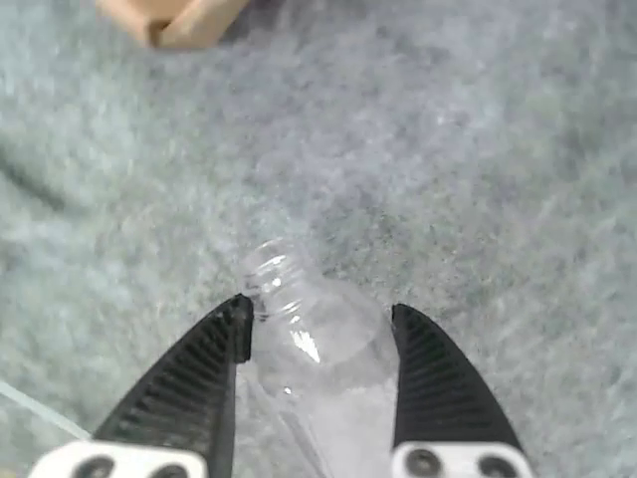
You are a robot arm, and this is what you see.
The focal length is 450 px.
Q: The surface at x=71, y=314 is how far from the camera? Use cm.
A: About 15.1 cm.
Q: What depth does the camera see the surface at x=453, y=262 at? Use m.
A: About 0.154 m.
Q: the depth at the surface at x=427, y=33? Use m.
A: About 0.132 m.
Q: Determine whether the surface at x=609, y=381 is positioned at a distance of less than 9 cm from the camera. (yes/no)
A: No.
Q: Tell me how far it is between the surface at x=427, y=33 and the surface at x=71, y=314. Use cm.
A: About 14.5 cm.
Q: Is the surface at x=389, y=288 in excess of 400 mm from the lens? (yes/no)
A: No.
